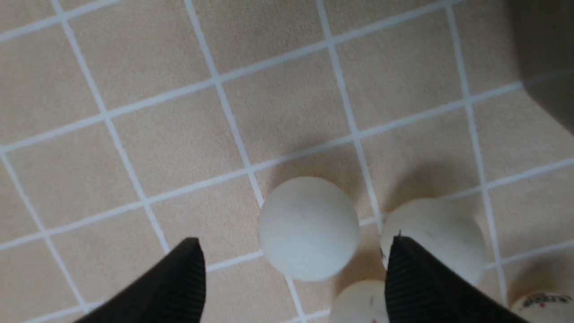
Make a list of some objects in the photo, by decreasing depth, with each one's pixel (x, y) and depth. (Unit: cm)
white round ball: [363, 301], 16.3 cm
white round ball: [309, 227], 14.6 cm
white round ball: [451, 235], 14.5 cm

